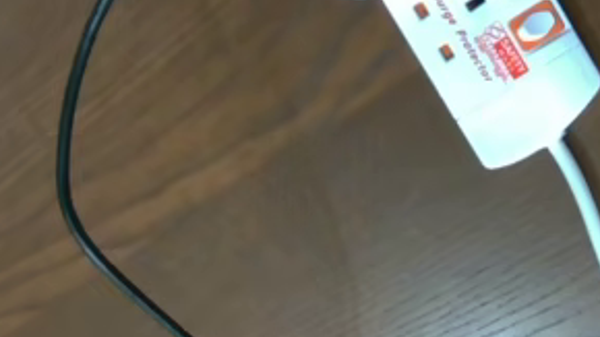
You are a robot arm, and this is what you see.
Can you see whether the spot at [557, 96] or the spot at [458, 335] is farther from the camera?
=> spot at [458, 335]
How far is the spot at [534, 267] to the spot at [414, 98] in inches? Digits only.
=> 4.2
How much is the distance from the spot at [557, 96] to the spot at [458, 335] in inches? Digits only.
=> 5.5
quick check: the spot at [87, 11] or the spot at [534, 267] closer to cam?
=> spot at [534, 267]
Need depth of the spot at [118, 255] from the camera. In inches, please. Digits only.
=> 16.8
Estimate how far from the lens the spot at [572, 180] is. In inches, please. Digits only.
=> 12.0
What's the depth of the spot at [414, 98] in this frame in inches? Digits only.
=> 13.5
